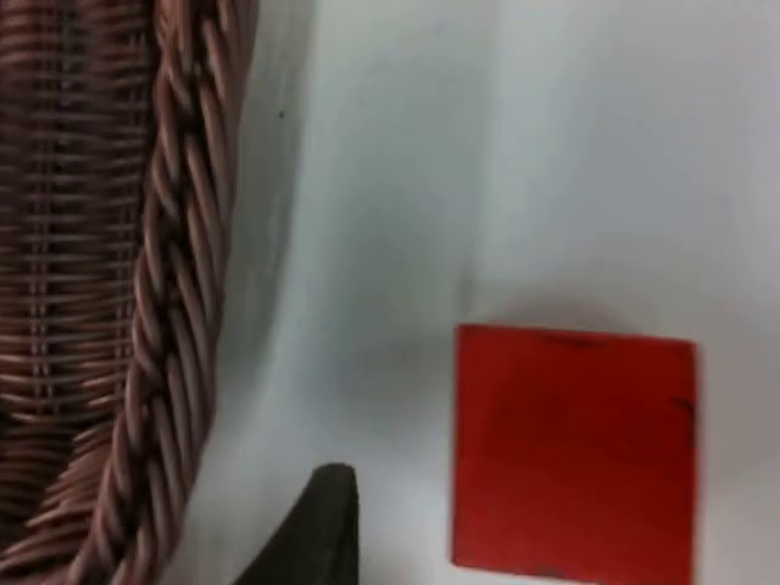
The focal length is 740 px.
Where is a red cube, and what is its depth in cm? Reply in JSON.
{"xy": [573, 450], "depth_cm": 14.8}
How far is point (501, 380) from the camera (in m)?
0.151
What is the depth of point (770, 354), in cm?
19.1
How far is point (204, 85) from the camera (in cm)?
14.8
